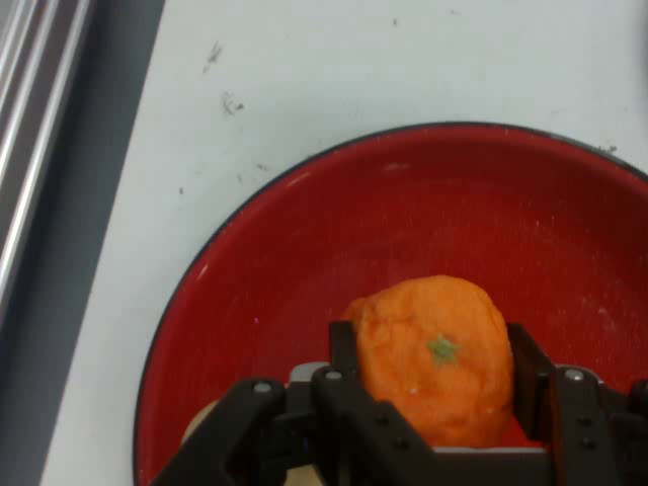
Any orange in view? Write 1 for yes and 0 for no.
1
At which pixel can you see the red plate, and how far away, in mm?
(305, 254), 284 millimetres
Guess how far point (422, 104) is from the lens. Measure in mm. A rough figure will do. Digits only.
308
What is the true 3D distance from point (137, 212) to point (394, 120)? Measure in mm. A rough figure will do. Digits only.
143
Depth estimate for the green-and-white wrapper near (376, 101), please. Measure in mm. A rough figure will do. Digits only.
not in this picture
